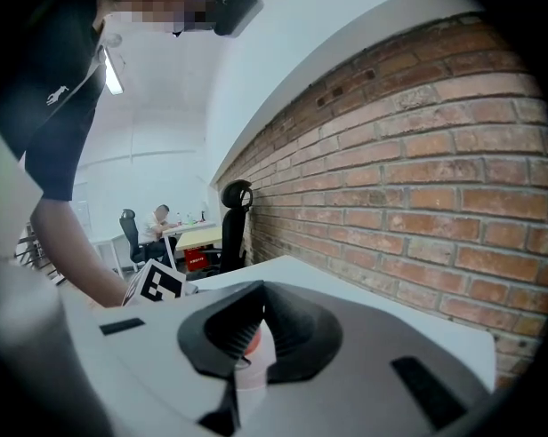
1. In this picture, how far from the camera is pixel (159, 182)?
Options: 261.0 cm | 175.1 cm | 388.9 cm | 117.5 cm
175.1 cm
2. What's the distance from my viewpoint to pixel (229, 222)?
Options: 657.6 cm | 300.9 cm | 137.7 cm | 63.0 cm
63.0 cm
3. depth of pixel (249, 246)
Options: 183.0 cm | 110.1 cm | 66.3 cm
110.1 cm
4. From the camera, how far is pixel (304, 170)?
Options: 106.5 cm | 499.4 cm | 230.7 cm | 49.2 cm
49.2 cm
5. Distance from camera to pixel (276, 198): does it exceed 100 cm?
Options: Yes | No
No
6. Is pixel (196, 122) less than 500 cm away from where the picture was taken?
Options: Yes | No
Yes
